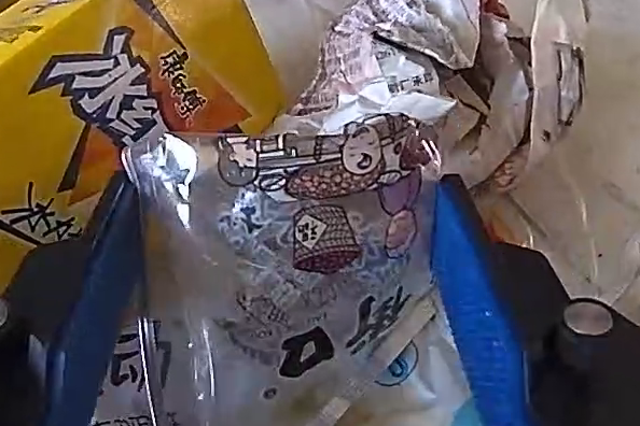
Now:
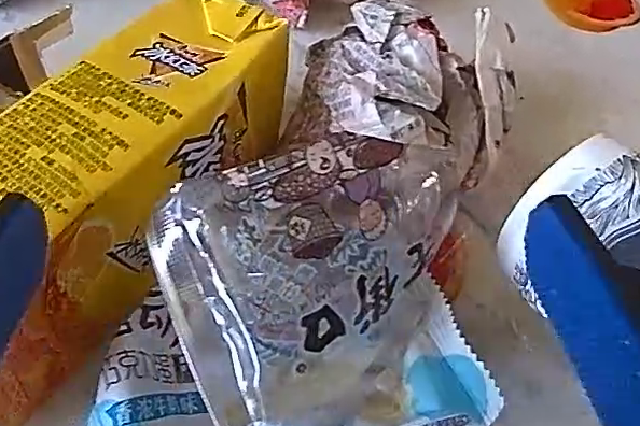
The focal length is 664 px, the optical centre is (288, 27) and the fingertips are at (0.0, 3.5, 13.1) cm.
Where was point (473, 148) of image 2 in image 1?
[515, 138]
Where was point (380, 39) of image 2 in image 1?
out of view
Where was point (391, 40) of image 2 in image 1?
out of view
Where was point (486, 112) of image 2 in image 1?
[536, 93]
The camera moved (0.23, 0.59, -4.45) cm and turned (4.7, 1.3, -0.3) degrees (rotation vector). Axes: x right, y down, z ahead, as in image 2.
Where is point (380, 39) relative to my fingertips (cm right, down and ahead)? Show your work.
Same point in image 1: out of view, so can't triangulate
Depth by eye ≈ 19.8 cm
Right of the camera = (x - centre x) × depth / focal length = (380 - 288) × 19.8 / 664 = 2.7 cm
Down from the camera = (y - centre y) × depth / focal length = (39 - 27) × 19.8 / 664 = 0.4 cm
Offset = (right, down, depth) - fingertips = (2.7, 0.4, 19.8) - (0.0, 3.5, 13.1) = (2.7, -3.1, 6.7) cm
Between the fingers? no
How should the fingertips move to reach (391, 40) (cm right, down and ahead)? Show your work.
Same point in image 1: out of view, so can't triangulate
Depth by eye ≈ 19.7 cm
Right of the camera = (x - centre x) × depth / focal length = (391 - 288) × 19.7 / 664 = 3.1 cm
Down from the camera = (y - centre y) × depth / focal length = (40 - 27) × 19.7 / 664 = 0.4 cm
Offset = (right, down, depth) - fingertips = (3.1, 0.4, 19.7) - (0.0, 3.5, 13.1) = (3.1, -3.1, 6.6) cm
Between the fingers? no
